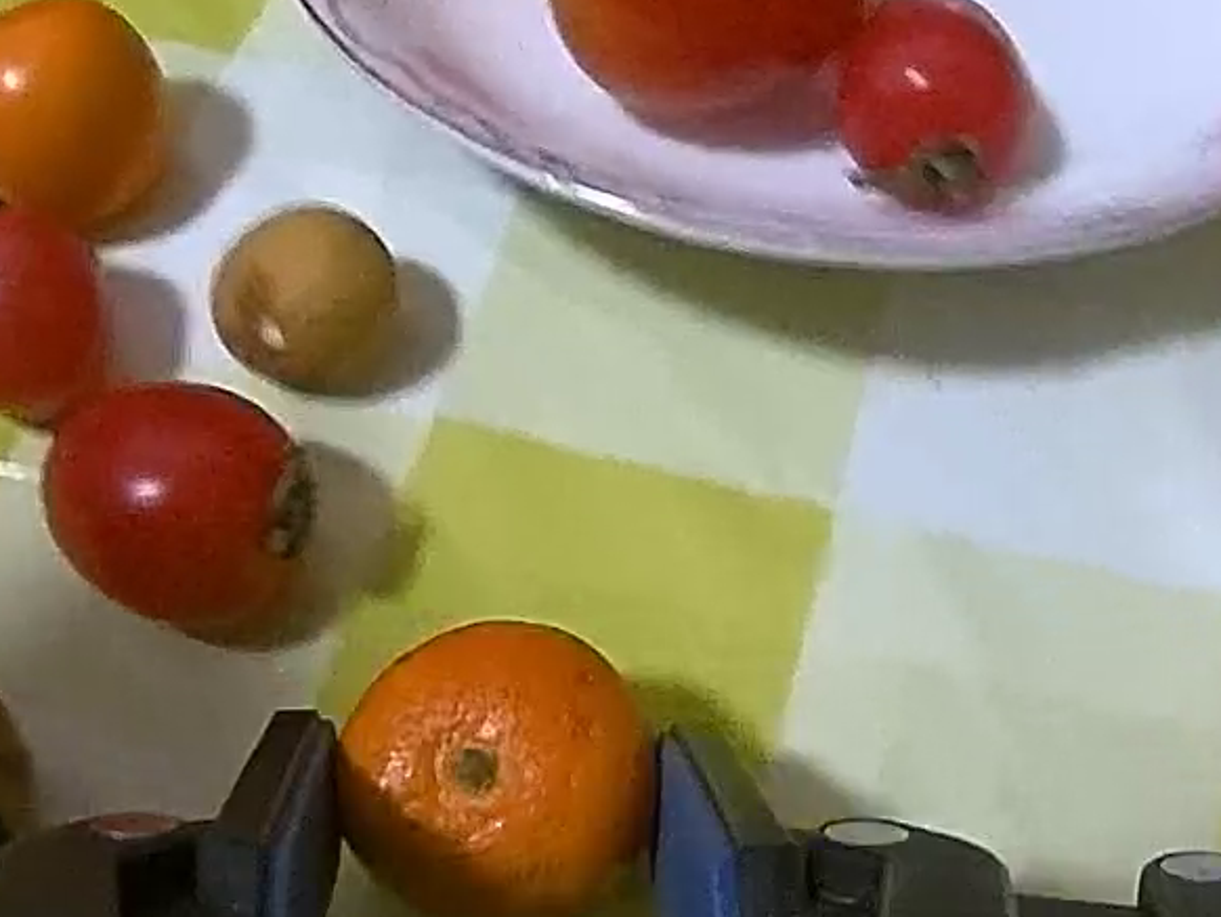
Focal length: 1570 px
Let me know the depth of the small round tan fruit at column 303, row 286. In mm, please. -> The depth is 199 millimetres.
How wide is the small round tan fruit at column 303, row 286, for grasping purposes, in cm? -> About 2.4 centimetres, judging by the image.
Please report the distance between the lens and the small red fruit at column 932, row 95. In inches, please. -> It's about 7.5 inches away.
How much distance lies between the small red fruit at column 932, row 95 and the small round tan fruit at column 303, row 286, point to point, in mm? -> Looks like 84 millimetres.
